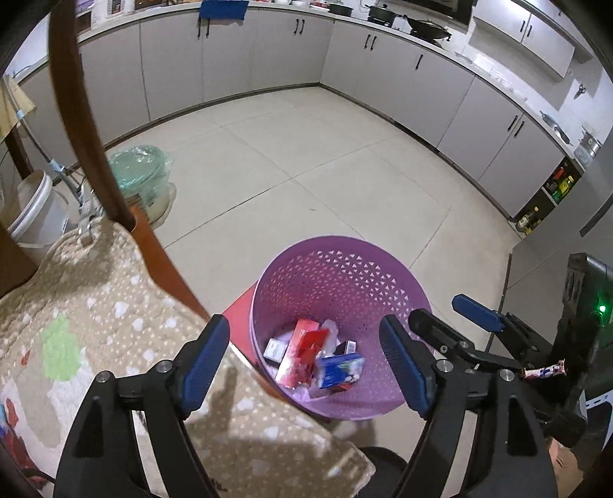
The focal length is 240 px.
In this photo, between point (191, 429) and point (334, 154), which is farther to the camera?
point (334, 154)

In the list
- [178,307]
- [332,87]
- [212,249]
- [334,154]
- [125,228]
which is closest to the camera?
[178,307]

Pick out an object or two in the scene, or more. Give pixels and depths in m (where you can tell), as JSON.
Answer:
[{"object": "red carton", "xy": [303, 351], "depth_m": 0.374}, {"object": "candy wrapper", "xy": [544, 371]}, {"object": "blue pack", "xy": [341, 370], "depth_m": 0.341}, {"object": "purple perforated trash basket", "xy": [345, 264], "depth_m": 0.330}, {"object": "red mat", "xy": [240, 312], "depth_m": 0.451}, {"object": "tiled floor", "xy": [307, 172], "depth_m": 1.016}]

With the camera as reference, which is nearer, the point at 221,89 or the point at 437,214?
the point at 437,214

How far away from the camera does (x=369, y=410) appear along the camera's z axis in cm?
20.2

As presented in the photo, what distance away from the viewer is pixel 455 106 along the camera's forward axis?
1.107 m

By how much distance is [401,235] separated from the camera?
2.986 ft

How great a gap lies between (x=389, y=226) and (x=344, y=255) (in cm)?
68.7

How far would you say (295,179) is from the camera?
3.197 ft

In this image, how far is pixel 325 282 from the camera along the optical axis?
36.5 cm

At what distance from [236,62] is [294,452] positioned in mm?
1793

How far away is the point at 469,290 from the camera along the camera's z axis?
824 mm

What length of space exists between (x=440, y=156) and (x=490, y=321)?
1.730 m

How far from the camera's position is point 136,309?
0.177m

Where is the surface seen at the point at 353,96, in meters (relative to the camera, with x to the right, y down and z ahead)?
(0.416, -1.350, 1.647)

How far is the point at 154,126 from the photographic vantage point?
42.34 inches

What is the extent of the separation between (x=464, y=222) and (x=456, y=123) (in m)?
0.749

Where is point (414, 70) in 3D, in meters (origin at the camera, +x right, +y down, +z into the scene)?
(0.771, -1.294, 1.138)
